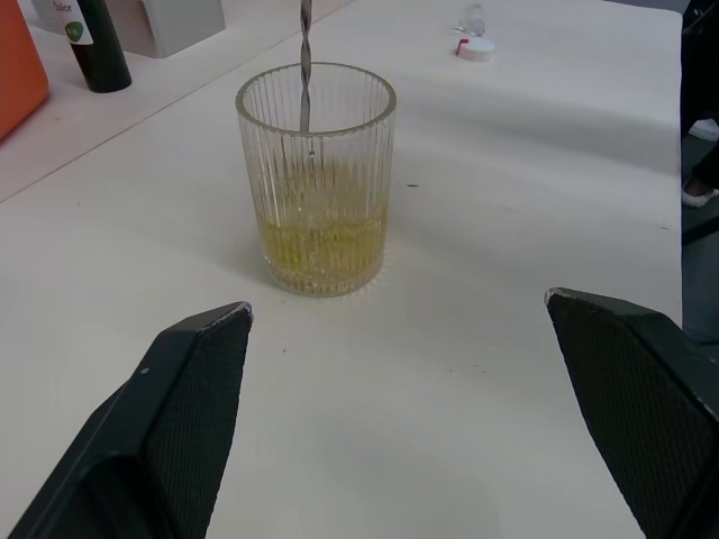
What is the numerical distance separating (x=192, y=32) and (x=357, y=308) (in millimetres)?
393

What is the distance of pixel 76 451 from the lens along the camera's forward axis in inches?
2.28

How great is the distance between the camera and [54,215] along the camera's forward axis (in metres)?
0.28

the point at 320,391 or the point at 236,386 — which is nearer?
the point at 236,386

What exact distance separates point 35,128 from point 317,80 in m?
0.27

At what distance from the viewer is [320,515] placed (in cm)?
15.6

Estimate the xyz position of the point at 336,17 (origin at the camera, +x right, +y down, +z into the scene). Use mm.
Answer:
(-26, -303, 526)

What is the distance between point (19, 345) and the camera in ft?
0.67

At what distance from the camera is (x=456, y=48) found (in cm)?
46.4

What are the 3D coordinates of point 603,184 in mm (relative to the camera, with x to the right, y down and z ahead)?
(169, -59, 302)

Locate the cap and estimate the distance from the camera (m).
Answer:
[476,47], 0.440 m

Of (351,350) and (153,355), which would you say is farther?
(351,350)

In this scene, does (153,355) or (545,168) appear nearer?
(153,355)

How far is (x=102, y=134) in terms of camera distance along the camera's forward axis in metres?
0.34

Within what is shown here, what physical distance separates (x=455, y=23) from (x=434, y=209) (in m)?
0.35

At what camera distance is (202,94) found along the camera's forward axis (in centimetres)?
38.8

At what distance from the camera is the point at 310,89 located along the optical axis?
0.705 ft

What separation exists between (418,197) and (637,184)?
155mm
